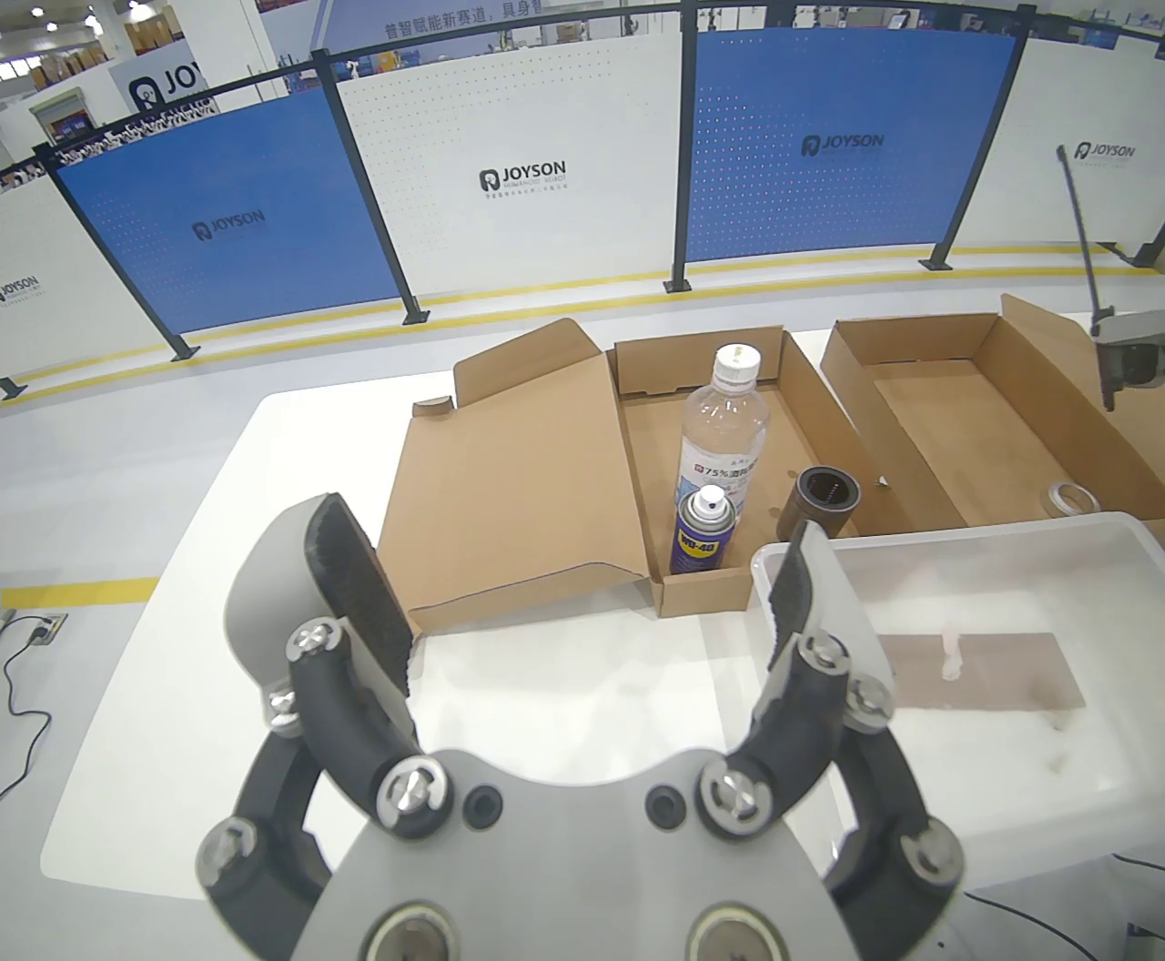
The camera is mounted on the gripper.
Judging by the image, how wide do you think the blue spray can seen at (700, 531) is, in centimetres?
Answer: 4.3 centimetres.
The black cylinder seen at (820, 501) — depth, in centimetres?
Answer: 35.2 centimetres.
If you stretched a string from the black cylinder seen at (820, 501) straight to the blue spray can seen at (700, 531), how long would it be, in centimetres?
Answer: 11.4 centimetres.
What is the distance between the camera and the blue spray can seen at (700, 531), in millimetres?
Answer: 321 millimetres.
